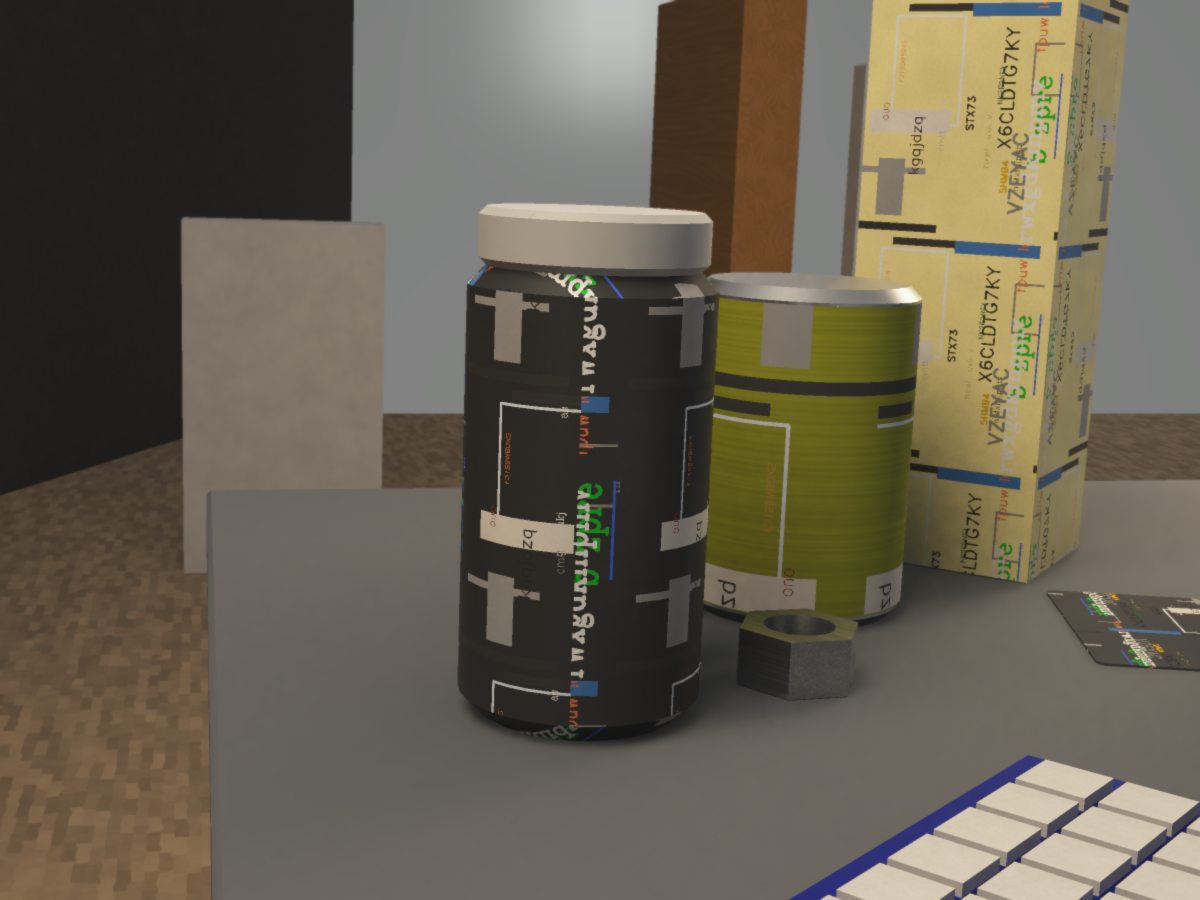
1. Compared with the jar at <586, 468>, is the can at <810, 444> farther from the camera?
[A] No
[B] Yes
[B] Yes
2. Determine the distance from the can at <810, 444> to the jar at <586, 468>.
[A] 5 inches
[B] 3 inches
[A] 5 inches
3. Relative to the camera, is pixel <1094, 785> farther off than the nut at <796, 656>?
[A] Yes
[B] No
[B] No
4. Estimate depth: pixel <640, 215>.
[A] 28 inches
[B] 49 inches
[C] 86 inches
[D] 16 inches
[D] 16 inches
